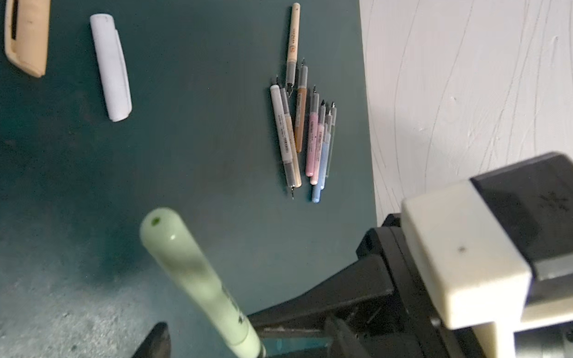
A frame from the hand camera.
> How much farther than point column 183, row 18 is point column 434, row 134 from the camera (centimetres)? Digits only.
44.9
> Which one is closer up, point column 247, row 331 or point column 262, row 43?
point column 247, row 331
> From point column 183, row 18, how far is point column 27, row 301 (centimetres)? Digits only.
20.6
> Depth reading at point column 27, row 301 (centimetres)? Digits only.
14.0
